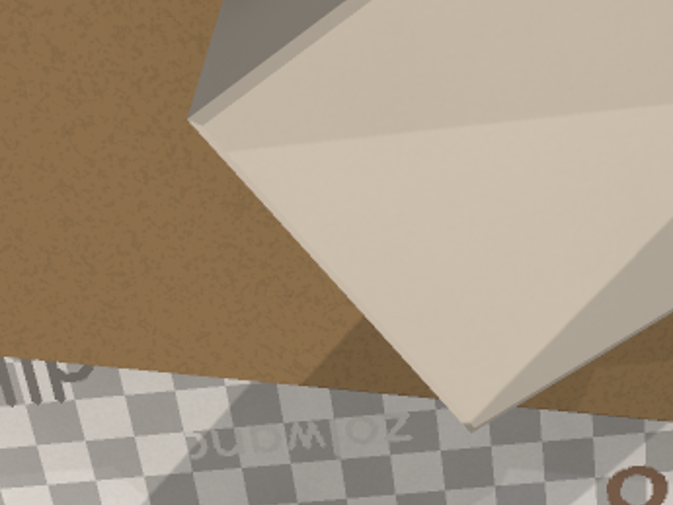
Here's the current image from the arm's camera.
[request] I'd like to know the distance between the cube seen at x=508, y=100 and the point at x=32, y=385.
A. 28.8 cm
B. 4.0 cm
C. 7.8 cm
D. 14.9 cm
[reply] D
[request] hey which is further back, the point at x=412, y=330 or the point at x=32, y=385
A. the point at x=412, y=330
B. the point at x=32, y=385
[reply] B
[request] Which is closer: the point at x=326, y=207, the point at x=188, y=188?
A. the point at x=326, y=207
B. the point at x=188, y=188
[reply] A
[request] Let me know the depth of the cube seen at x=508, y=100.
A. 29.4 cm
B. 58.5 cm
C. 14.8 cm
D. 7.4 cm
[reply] C
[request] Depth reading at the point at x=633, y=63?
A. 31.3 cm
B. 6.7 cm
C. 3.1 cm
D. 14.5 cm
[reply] D
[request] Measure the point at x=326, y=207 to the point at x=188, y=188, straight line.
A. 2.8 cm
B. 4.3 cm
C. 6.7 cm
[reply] C
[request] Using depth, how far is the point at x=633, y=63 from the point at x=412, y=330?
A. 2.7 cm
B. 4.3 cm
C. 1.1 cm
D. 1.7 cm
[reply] B
